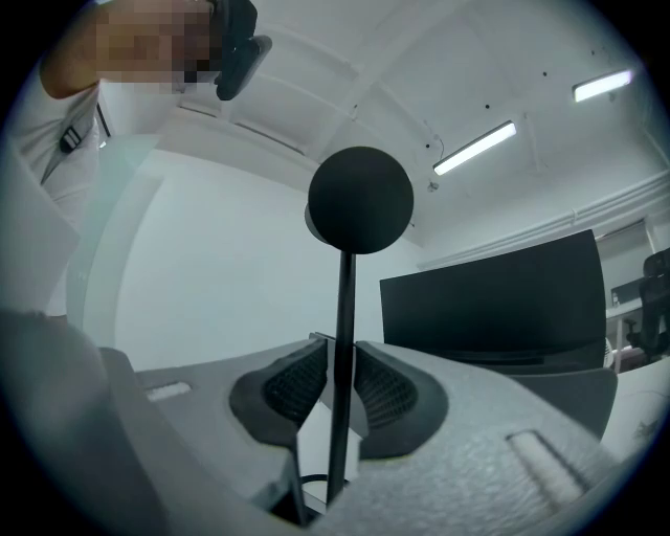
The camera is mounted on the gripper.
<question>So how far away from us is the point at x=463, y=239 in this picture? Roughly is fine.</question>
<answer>2.4 m</answer>
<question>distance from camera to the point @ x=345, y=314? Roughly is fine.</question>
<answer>0.1 m</answer>
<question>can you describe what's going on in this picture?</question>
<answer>a gripper with dark textured pads is around a thin black rod that has a round black disc or ball at the top. behind it there's a big black monitor, a plain white wall and a white ceiling with strip lights. someone in a white top is at the left, with their face pixelated.</answer>
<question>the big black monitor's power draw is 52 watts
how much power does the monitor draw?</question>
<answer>52 watts</answer>
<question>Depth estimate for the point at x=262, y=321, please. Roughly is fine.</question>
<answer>1.3 m</answer>
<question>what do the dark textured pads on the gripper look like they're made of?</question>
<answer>rubber or soft plastic</answer>
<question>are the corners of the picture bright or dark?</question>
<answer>dark, almost black</answer>
